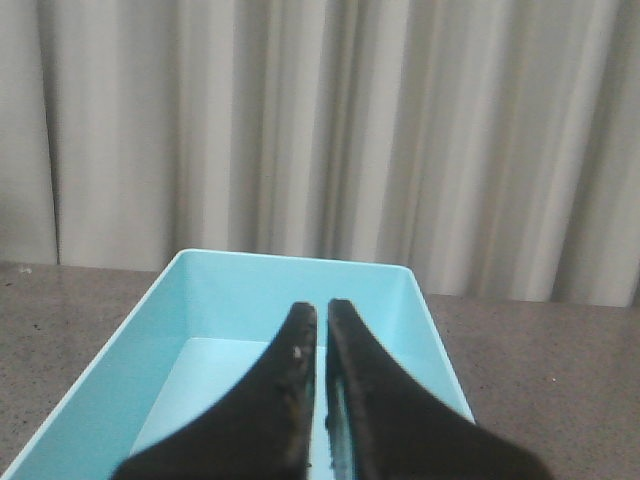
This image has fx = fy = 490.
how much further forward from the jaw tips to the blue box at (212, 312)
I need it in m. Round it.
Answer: 0.36
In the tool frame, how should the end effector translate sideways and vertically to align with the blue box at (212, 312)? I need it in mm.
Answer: 110 left and 203 down
